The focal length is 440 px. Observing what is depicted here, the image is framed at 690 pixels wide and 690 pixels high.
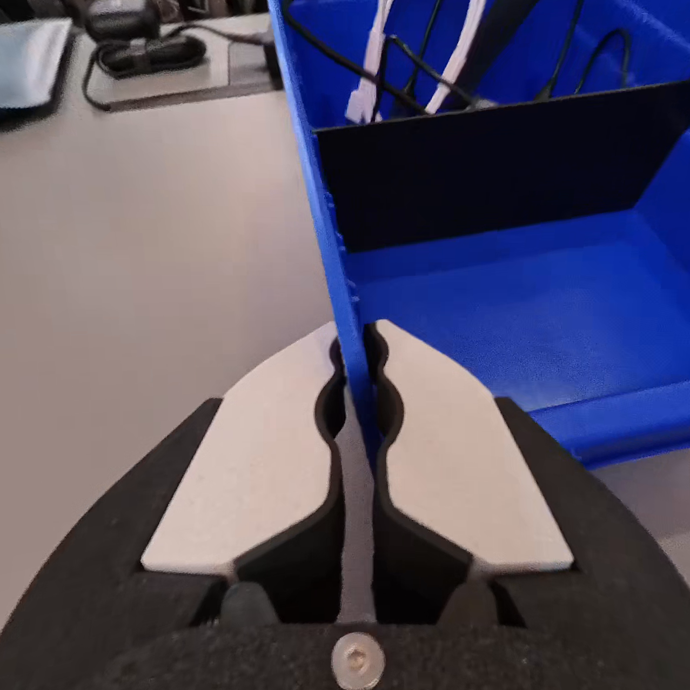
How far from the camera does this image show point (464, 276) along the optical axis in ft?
0.783

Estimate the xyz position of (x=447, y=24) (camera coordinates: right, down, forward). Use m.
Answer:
(0.068, -0.208, 0.287)

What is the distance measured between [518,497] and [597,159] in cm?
22.2

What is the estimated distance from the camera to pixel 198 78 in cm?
44.6

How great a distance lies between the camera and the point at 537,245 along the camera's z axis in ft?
0.813

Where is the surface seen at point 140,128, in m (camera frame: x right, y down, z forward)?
(-0.179, -0.191, 0.402)

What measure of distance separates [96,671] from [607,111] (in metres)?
0.260

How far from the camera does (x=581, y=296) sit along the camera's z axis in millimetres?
226

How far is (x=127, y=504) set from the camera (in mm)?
72

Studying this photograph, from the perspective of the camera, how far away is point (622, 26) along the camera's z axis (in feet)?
0.831

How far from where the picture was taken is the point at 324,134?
0.624ft

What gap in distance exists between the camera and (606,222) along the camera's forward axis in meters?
0.253

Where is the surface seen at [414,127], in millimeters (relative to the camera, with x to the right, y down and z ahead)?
(31, -96, 195)

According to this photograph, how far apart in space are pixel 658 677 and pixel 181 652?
0.182 ft

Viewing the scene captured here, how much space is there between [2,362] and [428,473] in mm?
289

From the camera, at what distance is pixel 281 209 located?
32.7 cm
